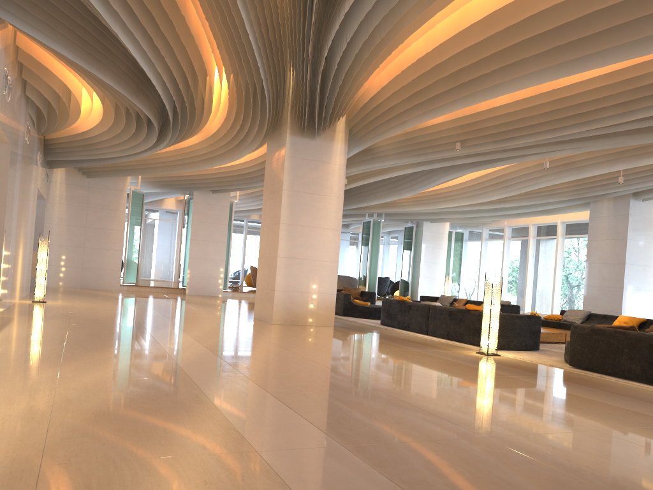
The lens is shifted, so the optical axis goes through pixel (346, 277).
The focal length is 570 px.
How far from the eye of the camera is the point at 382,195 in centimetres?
1802

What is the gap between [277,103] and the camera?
10.3 m

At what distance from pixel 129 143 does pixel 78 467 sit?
1184 centimetres

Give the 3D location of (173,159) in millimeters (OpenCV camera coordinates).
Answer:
(-4616, -3144, 15094)

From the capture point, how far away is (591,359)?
23.1 feet

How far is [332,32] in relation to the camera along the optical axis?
20.0ft

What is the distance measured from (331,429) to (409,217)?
63.3 ft

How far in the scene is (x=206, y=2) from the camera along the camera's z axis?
6228 millimetres

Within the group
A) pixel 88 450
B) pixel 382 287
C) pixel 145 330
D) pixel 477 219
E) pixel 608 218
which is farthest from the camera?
pixel 382 287

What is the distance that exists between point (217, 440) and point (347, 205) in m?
17.8

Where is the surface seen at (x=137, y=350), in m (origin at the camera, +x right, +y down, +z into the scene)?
(-2.24, 0.78, 6.08)

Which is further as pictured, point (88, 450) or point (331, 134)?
point (331, 134)

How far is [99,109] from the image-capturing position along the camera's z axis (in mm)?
12280

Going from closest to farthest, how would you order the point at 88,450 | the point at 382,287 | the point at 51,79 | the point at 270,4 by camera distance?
the point at 88,450 → the point at 270,4 → the point at 51,79 → the point at 382,287

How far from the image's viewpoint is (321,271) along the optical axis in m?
10.8

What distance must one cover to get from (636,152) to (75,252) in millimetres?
15887

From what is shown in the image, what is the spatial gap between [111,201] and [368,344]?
13173 mm

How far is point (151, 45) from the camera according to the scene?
728cm

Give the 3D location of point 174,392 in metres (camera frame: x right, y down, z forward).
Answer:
(-1.28, 0.85, 4.20)

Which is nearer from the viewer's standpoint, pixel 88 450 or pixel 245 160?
pixel 88 450

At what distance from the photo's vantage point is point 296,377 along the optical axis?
522cm

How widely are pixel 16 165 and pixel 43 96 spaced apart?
1980 millimetres

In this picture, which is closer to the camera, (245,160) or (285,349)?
(285,349)
